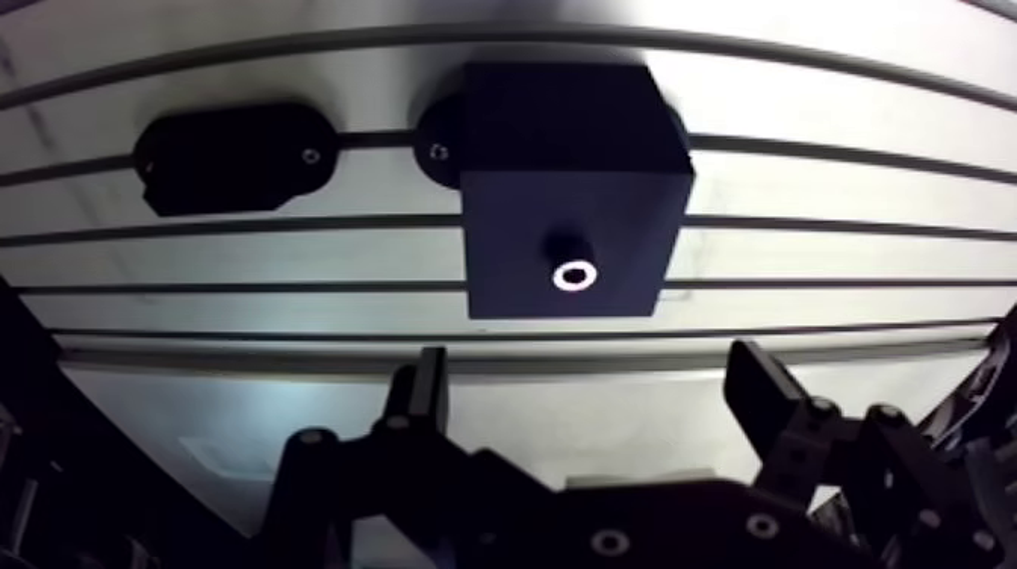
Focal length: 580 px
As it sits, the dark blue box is 71 mm tall.
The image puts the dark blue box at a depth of 175 mm.
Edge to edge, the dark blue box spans 73 mm.
